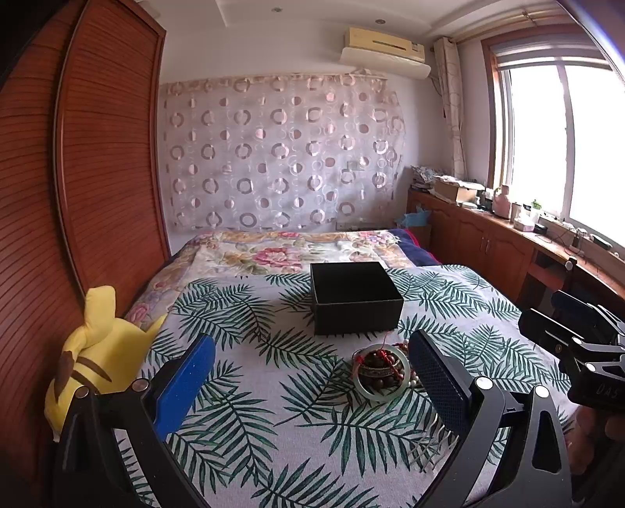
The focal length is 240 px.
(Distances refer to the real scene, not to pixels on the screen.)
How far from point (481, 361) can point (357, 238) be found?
4.182ft

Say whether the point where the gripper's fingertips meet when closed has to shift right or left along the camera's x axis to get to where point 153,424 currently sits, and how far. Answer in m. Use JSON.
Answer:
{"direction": "left", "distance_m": 0.046}

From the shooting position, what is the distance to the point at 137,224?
914 millimetres

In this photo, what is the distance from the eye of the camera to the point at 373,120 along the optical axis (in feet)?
6.182

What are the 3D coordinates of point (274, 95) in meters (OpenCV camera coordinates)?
(-0.326, -1.487, 1.701)

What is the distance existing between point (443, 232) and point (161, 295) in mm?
1950

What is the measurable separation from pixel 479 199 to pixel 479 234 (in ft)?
1.428

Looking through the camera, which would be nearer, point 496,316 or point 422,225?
point 496,316

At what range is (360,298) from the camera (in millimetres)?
413

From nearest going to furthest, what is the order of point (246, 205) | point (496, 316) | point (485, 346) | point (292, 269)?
point (485, 346)
point (496, 316)
point (292, 269)
point (246, 205)

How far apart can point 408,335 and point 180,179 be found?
2255 millimetres

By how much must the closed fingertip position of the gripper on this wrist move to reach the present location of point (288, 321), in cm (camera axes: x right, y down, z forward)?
(-3.6, 5.2, 23.7)

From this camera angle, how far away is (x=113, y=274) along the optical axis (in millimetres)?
714

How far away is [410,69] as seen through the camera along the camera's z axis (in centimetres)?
155.7

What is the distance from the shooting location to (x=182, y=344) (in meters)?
0.307

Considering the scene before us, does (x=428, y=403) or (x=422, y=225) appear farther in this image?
(x=422, y=225)

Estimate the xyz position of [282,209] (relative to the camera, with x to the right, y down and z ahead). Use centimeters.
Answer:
(-27.2, -52.0, 216.8)

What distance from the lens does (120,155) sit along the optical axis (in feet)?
2.282

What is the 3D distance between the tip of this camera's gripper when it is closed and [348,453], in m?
0.159

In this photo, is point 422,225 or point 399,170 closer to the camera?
point 422,225

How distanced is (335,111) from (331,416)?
2235 mm

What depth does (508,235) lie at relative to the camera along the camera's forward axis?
1092 mm

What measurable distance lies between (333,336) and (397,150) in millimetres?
2228

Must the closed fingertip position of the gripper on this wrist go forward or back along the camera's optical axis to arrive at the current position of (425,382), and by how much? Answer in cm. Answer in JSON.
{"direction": "back", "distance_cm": 4.3}

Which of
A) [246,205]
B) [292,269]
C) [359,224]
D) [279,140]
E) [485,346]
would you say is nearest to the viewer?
[485,346]

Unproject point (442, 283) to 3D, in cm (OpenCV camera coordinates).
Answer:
(28.5, 3.7, 46.8)

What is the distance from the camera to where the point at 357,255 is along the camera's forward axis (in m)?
1.297
